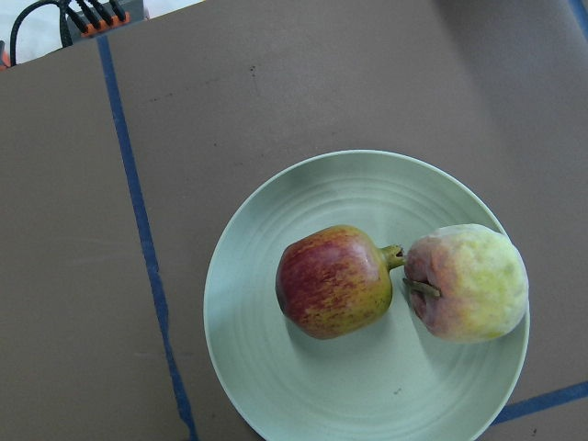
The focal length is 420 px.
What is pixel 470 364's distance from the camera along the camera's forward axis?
30.6 cm

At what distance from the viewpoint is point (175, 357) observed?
0.339 metres

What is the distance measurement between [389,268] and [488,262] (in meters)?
0.061

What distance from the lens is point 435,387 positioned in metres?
0.310

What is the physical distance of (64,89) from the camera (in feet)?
1.282

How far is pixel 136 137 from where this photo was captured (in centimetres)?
37.6

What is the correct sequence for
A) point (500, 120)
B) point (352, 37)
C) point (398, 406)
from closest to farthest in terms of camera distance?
point (398, 406) → point (500, 120) → point (352, 37)

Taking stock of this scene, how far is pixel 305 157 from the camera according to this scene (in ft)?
1.173

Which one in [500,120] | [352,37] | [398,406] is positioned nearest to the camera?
[398,406]

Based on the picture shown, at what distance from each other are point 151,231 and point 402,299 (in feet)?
0.700

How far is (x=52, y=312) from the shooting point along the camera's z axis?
0.355m

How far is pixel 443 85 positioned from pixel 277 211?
17.5cm

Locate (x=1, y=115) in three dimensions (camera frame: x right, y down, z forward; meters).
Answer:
(-0.272, -0.096, 0.392)

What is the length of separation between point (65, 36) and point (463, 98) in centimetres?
39.5

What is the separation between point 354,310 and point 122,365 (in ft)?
0.669

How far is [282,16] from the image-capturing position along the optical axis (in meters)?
0.382

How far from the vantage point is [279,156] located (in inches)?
14.16

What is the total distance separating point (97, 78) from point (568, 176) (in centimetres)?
41.2

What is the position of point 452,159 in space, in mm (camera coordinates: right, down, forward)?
(128, -49, 345)

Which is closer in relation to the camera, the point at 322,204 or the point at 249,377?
the point at 249,377

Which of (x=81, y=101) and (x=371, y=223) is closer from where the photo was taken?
(x=371, y=223)

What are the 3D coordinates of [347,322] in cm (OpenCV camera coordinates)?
(3.2, 6.4, 26.3)

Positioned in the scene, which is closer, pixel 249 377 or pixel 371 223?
pixel 249 377
